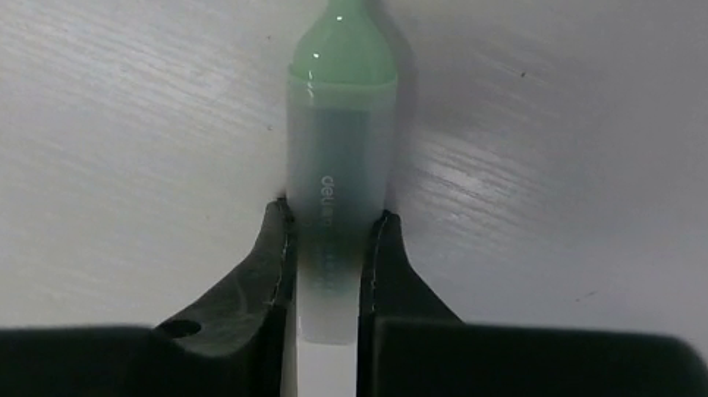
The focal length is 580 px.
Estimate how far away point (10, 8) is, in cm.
12.3
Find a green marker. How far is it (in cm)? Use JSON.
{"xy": [343, 75], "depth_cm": 11.7}
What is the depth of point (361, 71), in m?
0.118
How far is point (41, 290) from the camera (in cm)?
16.6
